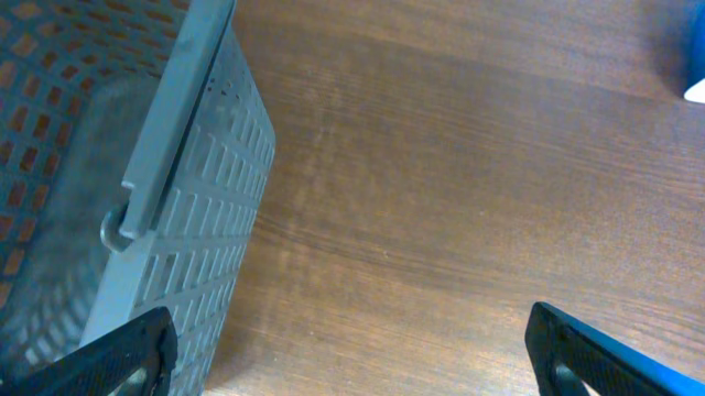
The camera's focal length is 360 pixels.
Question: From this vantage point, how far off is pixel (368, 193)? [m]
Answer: Looks like 0.42 meters.

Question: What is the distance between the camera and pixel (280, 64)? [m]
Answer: Pixel (280, 64) sits about 0.45 meters away.

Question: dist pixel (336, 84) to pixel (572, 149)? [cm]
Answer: I'd say 29 centimeters.

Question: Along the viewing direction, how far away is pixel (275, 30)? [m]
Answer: Looks like 0.45 meters.

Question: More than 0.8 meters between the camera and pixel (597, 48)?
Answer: no

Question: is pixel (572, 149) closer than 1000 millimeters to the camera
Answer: yes

